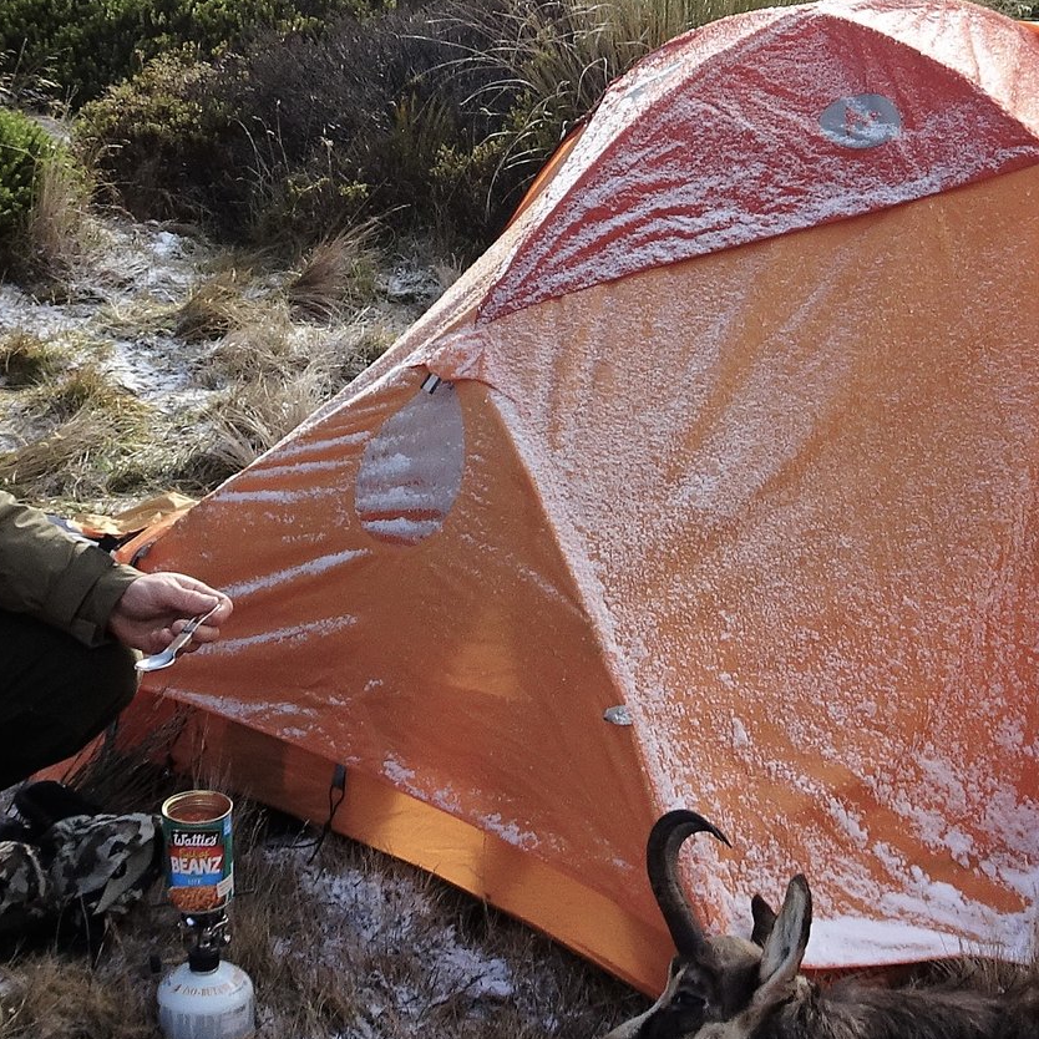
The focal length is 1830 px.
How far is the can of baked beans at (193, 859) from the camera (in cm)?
312.7
